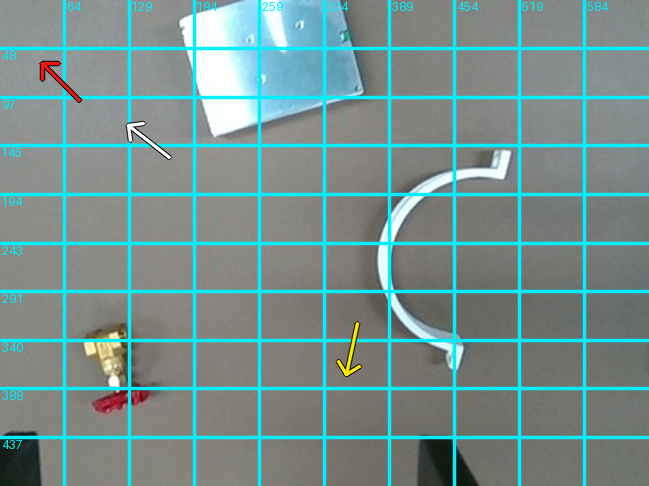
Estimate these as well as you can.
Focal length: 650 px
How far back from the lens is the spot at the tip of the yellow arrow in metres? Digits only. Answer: 0.613
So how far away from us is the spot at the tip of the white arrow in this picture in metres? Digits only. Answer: 0.559
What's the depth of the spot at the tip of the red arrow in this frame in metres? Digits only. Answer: 0.544
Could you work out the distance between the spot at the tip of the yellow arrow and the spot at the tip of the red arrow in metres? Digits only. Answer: 0.395
